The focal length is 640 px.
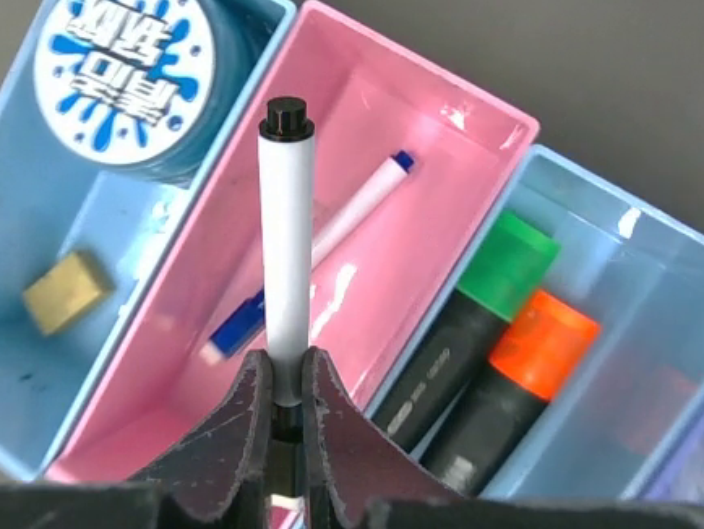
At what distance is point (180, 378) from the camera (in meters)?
0.261

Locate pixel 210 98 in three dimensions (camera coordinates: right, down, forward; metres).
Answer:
(-0.041, -0.048, 0.180)

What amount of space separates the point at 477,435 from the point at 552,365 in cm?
3.7

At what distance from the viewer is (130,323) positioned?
19.1cm

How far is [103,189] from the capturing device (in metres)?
0.263

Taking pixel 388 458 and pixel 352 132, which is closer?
pixel 388 458

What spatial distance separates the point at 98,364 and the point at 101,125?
7.3 centimetres

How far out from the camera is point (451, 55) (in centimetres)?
24.5

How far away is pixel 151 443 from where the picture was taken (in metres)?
0.235

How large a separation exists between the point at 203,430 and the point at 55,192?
0.185 meters

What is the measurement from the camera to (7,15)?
26.6 centimetres

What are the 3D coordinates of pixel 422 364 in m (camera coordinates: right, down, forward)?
(0.025, 0.037, 0.234)

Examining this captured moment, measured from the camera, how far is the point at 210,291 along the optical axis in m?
0.240

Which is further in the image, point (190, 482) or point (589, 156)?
point (589, 156)

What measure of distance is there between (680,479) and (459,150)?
0.132 meters

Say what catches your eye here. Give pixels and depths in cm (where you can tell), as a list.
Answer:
- blue-capped pen (357, 208): 24.4 cm
- green-capped highlighter (506, 265): 22.8 cm
- white pen (287, 242): 11.9 cm
- pink tray (438, 111)

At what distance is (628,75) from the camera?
0.238 m
